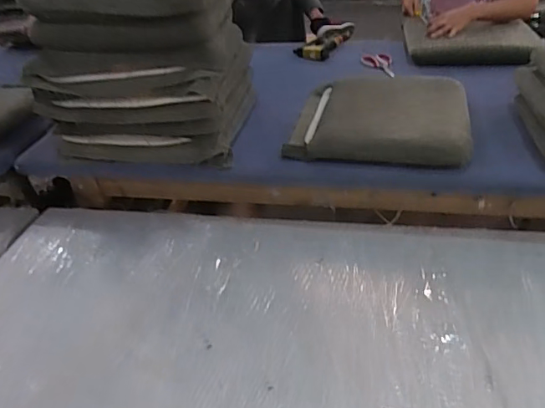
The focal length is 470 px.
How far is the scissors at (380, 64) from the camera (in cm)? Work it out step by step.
Edge pixels: (360, 59), (394, 74)
Physical span across the view ≈ 13.0 cm
Apparent span = sqrt((394 - 360)^2 + (74 - 59)^2) = 37 px
Distance from the camera = focal length * physical span / apparent span = 470 * 13.0 / 37 = 165.1 cm
